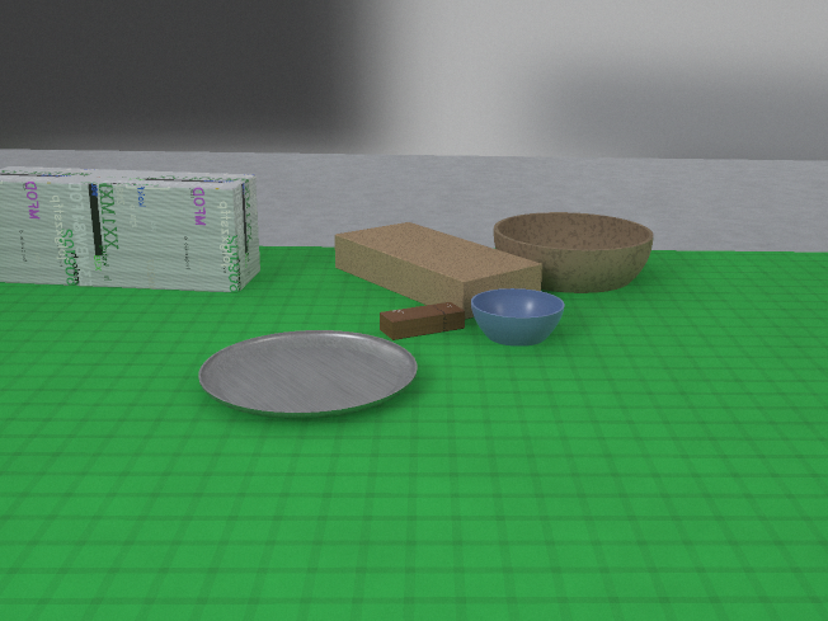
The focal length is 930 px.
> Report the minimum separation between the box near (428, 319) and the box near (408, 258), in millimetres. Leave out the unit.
6
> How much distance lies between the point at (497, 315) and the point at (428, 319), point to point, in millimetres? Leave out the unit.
59
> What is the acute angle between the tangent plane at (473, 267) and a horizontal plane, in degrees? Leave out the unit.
0
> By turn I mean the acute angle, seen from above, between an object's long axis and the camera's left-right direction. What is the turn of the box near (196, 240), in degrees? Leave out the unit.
7
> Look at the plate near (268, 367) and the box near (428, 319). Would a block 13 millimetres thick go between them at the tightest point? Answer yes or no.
Yes
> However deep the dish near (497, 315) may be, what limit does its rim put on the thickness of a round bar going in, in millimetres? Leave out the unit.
67
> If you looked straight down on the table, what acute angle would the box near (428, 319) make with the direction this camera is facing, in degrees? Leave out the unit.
65
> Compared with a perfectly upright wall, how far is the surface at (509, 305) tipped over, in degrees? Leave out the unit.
25
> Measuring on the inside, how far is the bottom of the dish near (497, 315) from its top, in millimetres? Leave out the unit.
24
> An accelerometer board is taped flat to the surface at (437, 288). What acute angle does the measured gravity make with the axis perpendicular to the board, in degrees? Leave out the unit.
90
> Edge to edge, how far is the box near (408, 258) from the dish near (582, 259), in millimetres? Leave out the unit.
5
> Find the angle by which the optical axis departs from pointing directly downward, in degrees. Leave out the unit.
71
